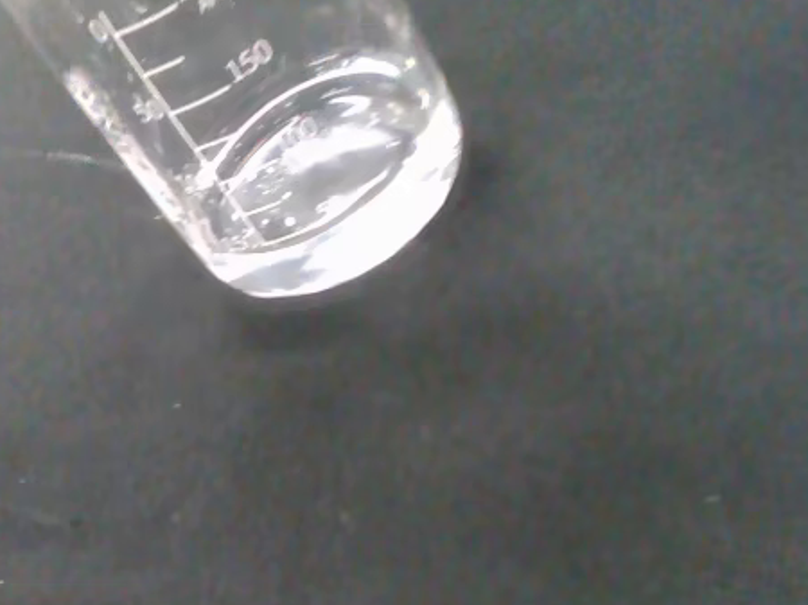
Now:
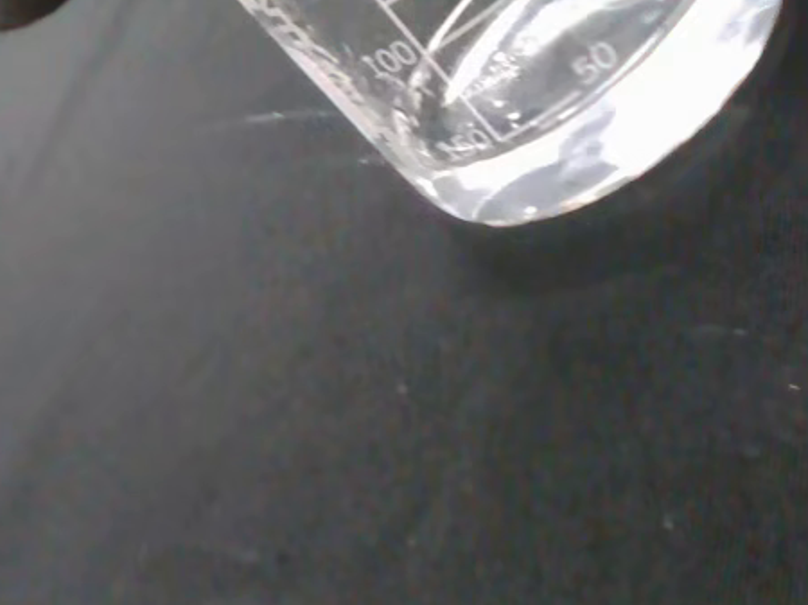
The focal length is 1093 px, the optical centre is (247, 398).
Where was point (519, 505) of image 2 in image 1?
[253, 498]
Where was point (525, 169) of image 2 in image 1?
[278, 259]
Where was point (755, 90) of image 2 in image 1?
[436, 230]
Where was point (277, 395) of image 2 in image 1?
[77, 397]
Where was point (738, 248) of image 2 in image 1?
[407, 343]
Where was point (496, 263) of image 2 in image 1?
[252, 322]
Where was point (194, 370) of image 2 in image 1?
[4, 366]
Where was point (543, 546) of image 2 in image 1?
[265, 527]
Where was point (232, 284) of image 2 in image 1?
[40, 298]
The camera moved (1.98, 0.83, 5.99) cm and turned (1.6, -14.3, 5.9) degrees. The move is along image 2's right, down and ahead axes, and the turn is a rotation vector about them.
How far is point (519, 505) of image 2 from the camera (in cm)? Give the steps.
In image 1: (253, 498)
Lens distortion: small
Corrected for the turn = (253, 498) rotated by (-1.6, 14.3, -5.9) degrees = (544, 517)
Disparity in x = 544 - 519 = 25 px
Pixels from centre = 544 - 247 = 297 px
Depth = (focal length * move right - pixels from centre * move ahead) / disparity = (1093 * 1.98 - 297 * 5.99) / 25 = (2164.14 - 1779.03) / 25 = 385.11 / 25 = 15.4 cm
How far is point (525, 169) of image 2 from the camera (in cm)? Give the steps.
In image 1: (278, 259)
Lens distortion: small
Corrected for the turn = (278, 259) rotated by (-1.6, 14.3, -5.9) degrees = (544, 268)
Disparity in y = 268 - 169 = 99 px
Pixels from centre = 268 - 398 = -130 px
Depth = (focal length * move down - pixels from centre * move ahead) / disparity = (1093 * 0.83 - (-130) * 5.99) / 99 = (907.19 - (-778.7)) / 99 = 1685.89 / 99 = 17.0 cm
